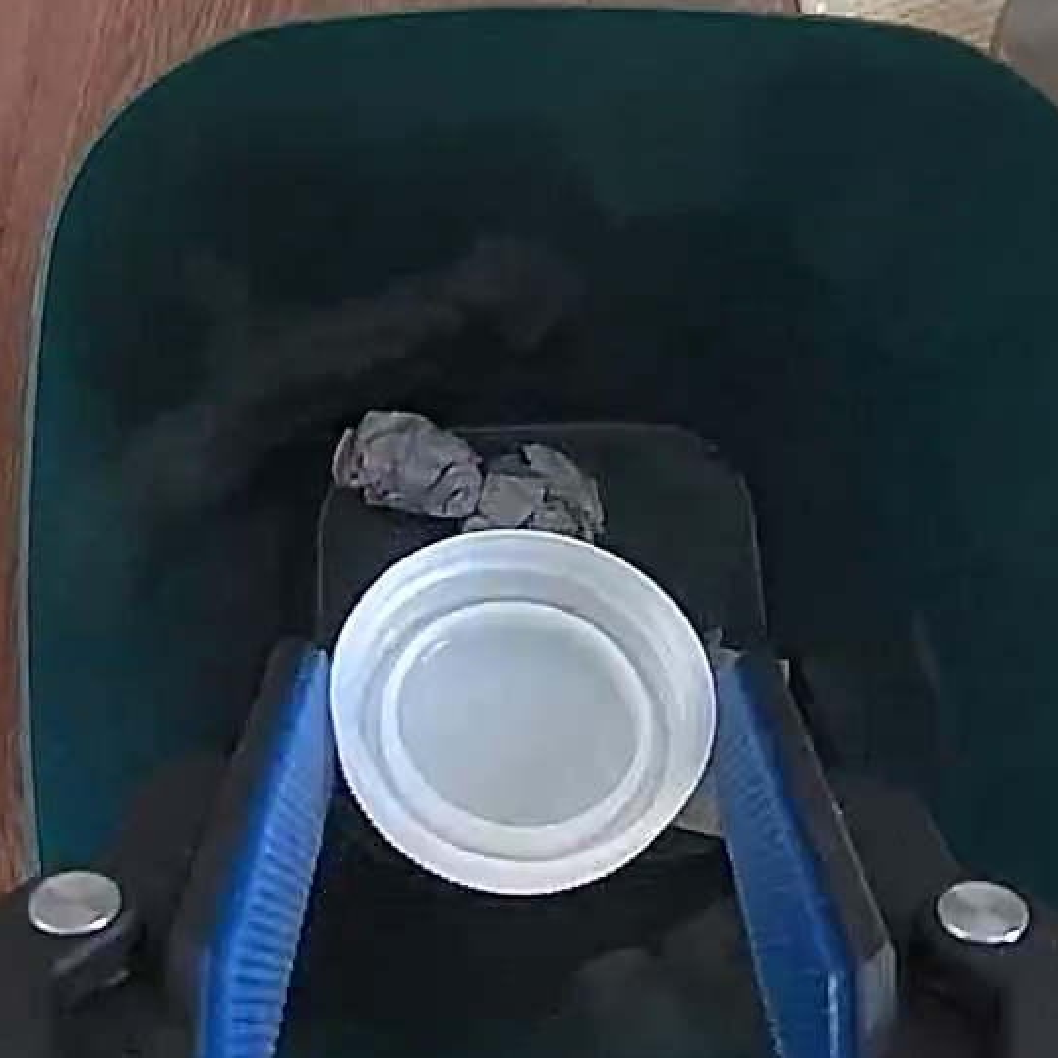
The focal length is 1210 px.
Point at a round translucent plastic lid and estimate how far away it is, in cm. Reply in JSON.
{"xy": [524, 712], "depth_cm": 12.5}
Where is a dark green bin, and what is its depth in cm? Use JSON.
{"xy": [1005, 290], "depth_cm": 27.5}
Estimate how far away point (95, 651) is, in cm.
22.8
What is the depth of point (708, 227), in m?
0.33
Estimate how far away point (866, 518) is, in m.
0.39
